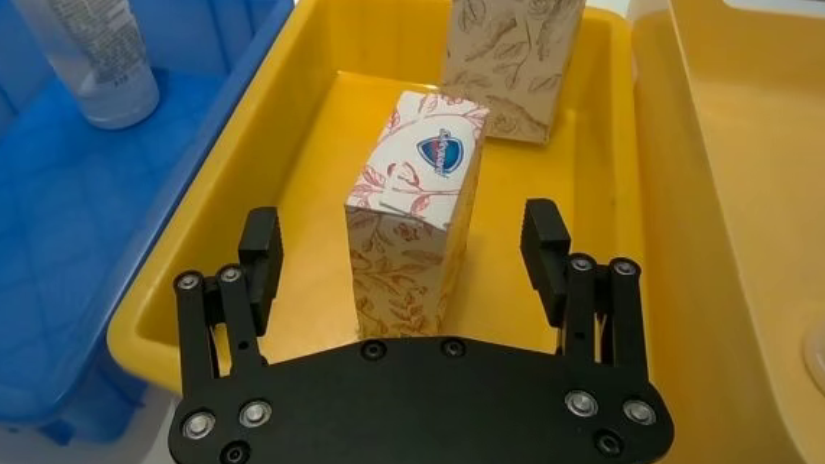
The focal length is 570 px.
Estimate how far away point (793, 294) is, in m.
0.28
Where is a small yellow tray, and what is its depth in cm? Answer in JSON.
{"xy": [363, 36], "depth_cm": 35.5}
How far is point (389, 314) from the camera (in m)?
0.23
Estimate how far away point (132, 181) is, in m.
0.32
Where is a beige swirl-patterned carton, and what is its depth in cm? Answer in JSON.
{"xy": [516, 7], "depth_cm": 27.7}
